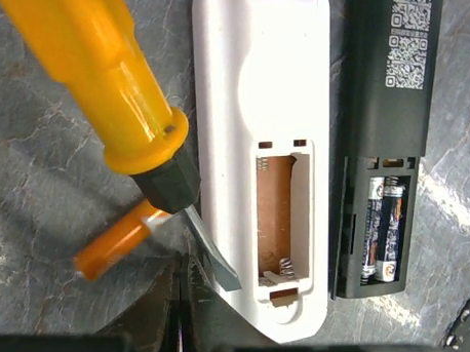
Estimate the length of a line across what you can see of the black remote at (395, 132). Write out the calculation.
Actual span ≈ 3.6 cm
Endpoints: (341, 129), (427, 135)
Span in the image = √((427 − 341)² + (135 − 129)²) = 86 px
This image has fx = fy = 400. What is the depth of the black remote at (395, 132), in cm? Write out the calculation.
Depth = focal length × actual span / span in the image = 400 × 3.6 / 86 = 16.7 cm
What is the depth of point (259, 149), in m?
0.134
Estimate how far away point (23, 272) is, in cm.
13.5
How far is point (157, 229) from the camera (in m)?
0.148
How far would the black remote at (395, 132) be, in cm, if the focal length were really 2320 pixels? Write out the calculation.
Depth = focal length × actual span / span in the image = 2320 × 3.6 / 86 = 97.1 cm
